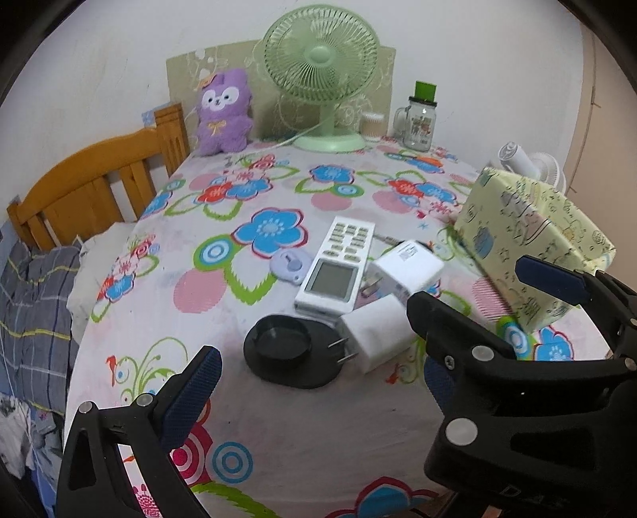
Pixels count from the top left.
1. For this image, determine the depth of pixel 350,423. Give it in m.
about 0.135 meters
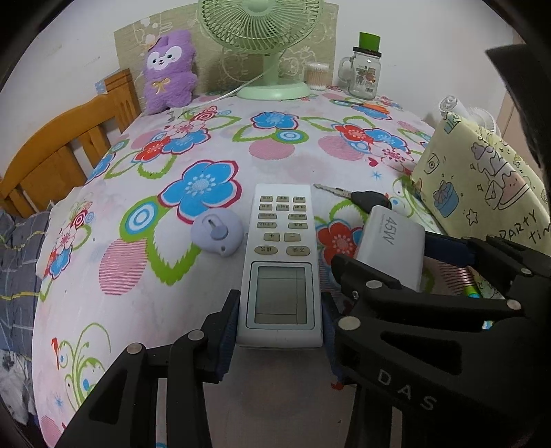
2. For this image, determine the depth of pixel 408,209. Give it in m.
about 0.175 meters
